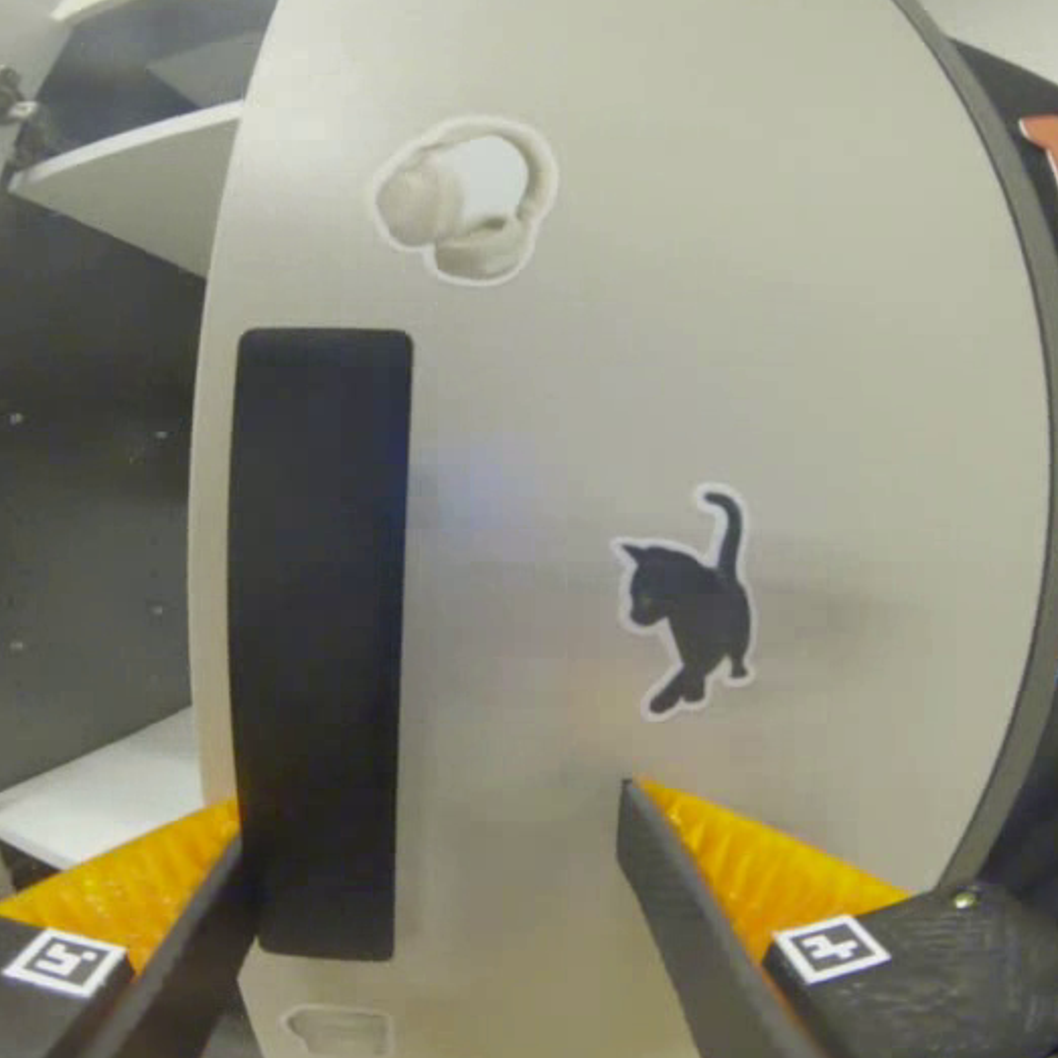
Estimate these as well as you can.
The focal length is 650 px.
Q: I'm curious how wide the handle @ 321,635 is. Report lengths in meters. Round it. Format: JSON
A: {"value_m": 0.03}
